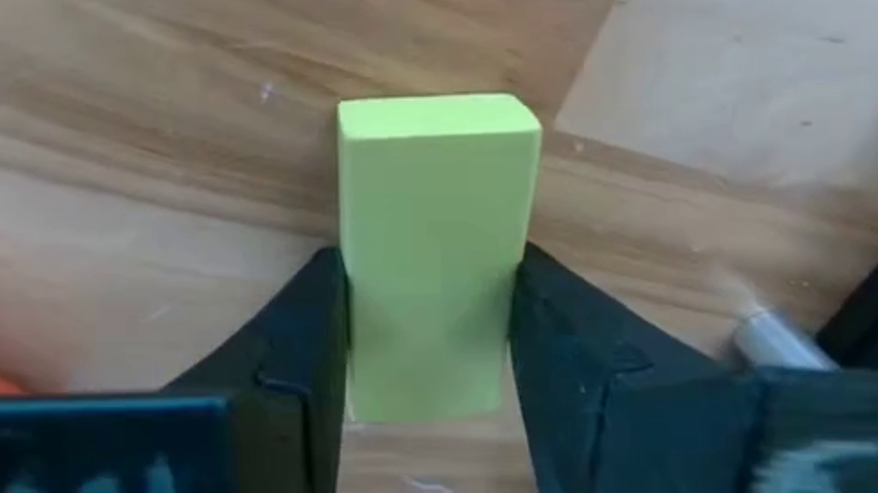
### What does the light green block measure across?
28 millimeters.

